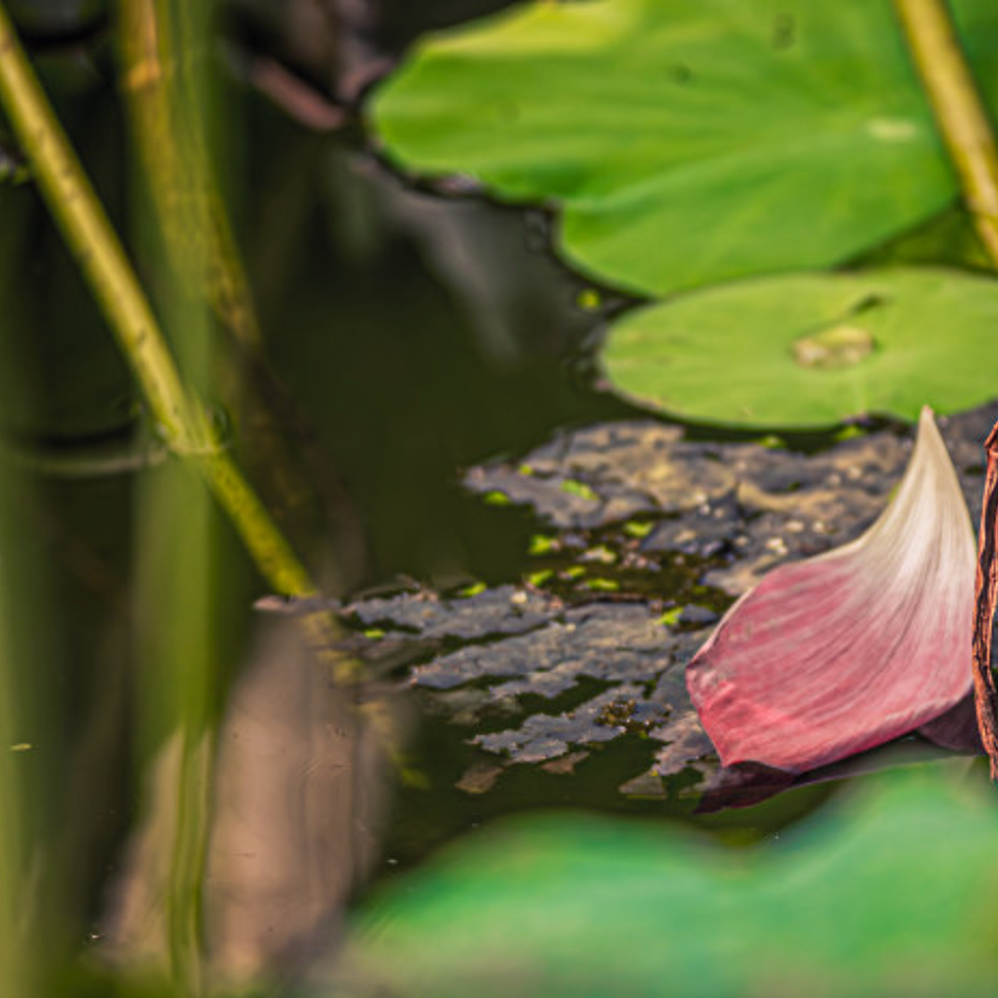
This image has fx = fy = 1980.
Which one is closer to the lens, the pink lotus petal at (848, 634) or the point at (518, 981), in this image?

point at (518, 981)

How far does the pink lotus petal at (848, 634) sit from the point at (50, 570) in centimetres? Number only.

26

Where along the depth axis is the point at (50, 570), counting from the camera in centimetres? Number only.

63

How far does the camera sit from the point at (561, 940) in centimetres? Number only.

27

